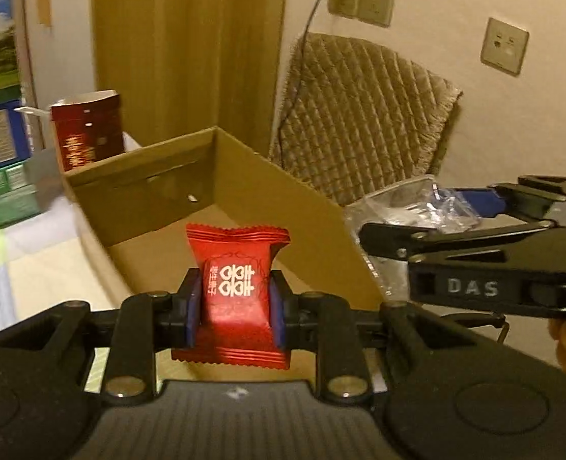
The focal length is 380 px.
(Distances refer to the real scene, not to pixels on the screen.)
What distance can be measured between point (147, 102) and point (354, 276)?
582 millimetres

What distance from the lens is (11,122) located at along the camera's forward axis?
0.378m

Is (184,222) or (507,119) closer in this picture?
(184,222)

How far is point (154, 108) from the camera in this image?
74.9cm

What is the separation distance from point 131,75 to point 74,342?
0.719 metres

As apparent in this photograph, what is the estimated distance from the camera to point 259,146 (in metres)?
1.064

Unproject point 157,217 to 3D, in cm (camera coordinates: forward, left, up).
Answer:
(48.3, 16.6, 1.5)

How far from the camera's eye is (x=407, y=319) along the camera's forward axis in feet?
0.304

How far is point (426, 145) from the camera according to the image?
26.47 inches

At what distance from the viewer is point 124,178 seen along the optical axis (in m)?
0.414

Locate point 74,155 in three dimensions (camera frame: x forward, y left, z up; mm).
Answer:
(457, 285, 97)

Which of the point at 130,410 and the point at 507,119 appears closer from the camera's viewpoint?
the point at 130,410

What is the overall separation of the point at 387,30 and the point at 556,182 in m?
0.634

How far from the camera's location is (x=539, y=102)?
544 mm

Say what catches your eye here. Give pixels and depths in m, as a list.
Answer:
- open cardboard box (274, 197): 0.441 m
- red candy packet (235, 292): 0.136 m

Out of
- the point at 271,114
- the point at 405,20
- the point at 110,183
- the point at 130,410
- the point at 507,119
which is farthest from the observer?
the point at 271,114

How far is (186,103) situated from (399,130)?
0.468 meters

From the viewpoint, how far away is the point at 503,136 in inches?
24.66
